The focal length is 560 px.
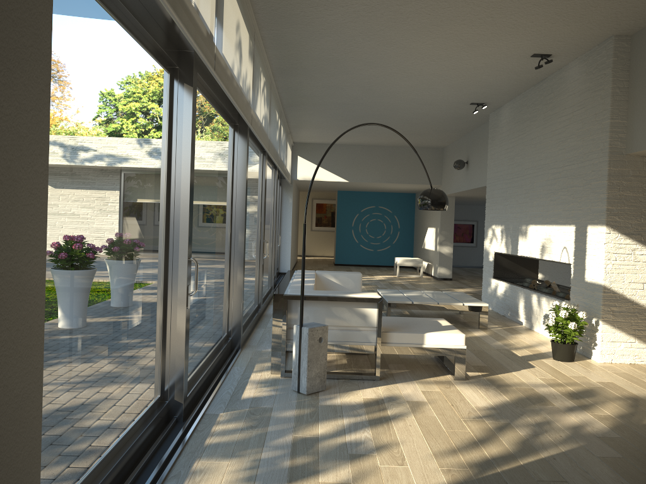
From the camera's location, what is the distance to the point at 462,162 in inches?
419

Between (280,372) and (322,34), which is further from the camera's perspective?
(322,34)

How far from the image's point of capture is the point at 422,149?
507 inches

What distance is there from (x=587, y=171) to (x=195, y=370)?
4.22 metres

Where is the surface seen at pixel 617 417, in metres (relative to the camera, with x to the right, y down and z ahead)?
(1.94, 1.21, 3.69)

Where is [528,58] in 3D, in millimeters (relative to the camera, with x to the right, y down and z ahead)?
(2193, -1882, 5957)

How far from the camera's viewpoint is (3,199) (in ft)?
3.95

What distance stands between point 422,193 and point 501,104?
393 cm

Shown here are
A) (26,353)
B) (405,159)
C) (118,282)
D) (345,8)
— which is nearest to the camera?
(26,353)

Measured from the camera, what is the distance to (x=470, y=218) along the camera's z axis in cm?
1746

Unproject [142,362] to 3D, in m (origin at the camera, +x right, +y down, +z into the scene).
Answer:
(-0.96, 0.68, 2.97)

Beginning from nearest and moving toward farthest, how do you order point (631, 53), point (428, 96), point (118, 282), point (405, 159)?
point (118, 282)
point (631, 53)
point (428, 96)
point (405, 159)

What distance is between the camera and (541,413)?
3721 mm

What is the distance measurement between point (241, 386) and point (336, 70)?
412cm

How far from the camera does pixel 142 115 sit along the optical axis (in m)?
2.81

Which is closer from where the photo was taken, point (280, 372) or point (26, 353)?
point (26, 353)

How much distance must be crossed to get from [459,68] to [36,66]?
5.78 meters

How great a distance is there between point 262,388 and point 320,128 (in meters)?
7.44

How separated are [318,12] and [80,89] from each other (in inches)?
128

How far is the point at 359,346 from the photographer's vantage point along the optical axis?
443 centimetres

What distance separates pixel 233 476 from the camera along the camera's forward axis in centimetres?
264

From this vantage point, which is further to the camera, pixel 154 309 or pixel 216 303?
pixel 216 303

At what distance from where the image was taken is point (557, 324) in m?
5.30
